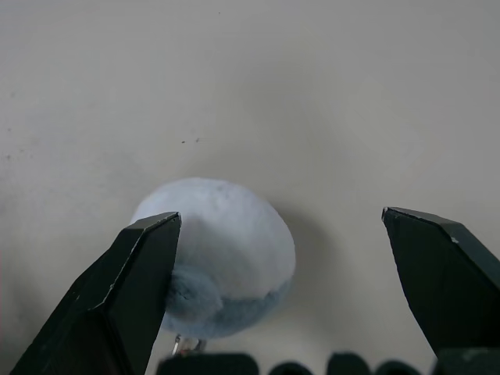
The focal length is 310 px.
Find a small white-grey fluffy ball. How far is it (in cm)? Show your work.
Pixel: (215, 258)
Opposite edges: (196, 177), (241, 330)
Apparent span = √((241 - 196)² + (330 - 177)²) = 159 px
Physical span ≈ 5.8 cm
Distance = focal length · physical span / apparent span = 310 · 5.8 / 159 = 11.3 cm
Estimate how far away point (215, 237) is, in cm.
10.8
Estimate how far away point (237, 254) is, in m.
0.107
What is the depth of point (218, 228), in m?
0.110
